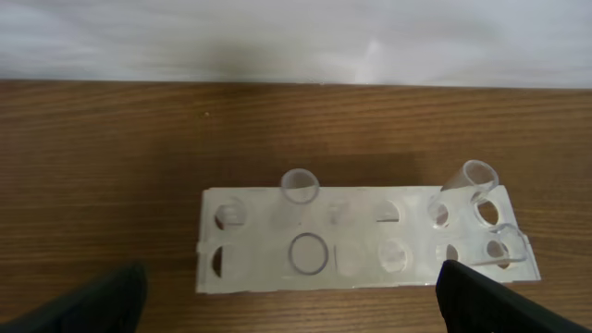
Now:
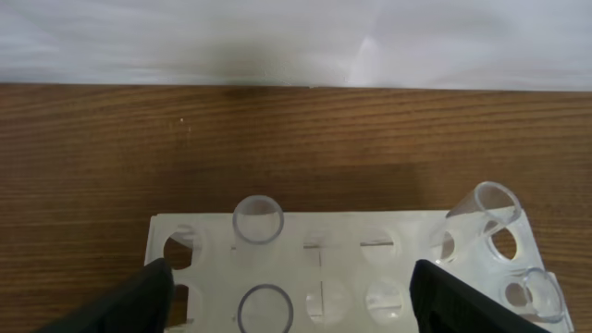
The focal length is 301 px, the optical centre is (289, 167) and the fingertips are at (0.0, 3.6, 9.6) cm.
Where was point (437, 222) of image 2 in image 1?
[433, 195]
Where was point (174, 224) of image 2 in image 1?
[224, 196]
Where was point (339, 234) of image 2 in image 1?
[355, 206]
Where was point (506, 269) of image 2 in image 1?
[488, 232]
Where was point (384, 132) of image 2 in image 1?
[388, 125]
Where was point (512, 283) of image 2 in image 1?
[492, 241]
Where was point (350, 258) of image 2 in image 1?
[364, 223]
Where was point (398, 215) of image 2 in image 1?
[402, 190]
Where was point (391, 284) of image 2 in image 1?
[397, 243]
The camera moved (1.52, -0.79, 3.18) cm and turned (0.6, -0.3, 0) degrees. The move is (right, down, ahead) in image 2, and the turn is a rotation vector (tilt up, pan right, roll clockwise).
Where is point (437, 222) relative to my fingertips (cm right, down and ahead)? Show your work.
Same point in image 1: (433, 195)
Lens distortion: small
Without the rotation = (433, 195) rotated by (-0.6, 0.3, 0) degrees = (435, 198)
Shift in y = 198 - 222 = -24 px
Pixels from centre = 198 - 167 = 31 px
Depth = (focal length × move down - pixels from centre × move ahead) / shift = (301 × (-0.79) - 31 × 3.18) / (-24) = (-237.79 - 98.58) / (-24) = -336.37 / (-24) = 14.0 cm
Right of the camera = (x - centre x) × depth / focal length = (437 - 289) × 14.0 / 301 = 6.9 cm
Down from the camera = (y - centre y) × depth / focal length = (222 - 167) × 14.0 / 301 = 2.6 cm
Offset = (right, down, depth) - fingertips = (6.9, 2.6, 14.0) - (0.0, 3.6, 9.6) = (6.9, -1.0, 4.4) cm
Would the fingertips close on that exact spot? no
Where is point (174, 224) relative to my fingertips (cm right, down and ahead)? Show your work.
Same point in image 1: (224, 196)
Lens distortion: small
Without the rotation = (224, 196) rotated by (-0.6, 0.3, 0) degrees = (226, 199)
Shift in x = 226 - 174 = 52 px
Pixels from centre = 226 - 289 = -63 px
Depth = (focal length × move right - pixels from centre × move ahead) / shift = (301 × 1.52 - (-63) × 3.18) / 52 = (457.52 - (-200.34)) / 52 = 657.86 / 52 = 12.7 cm
Right of the camera = (x - centre x) × depth / focal length = (174 - 289) × 12.7 / 301 = -4.9 cm
Down from the camera = (y - centre y) × depth / focal length = (224 - 167) × 12.7 / 301 = 2.4 cm
Offset = (right, down, depth) - fingertips = (-4.9, 2.4, 12.7) - (0.0, 3.6, 9.6) = (-4.9, -1.2, 3.1) cm
Would the fingertips close on that exact spot? no
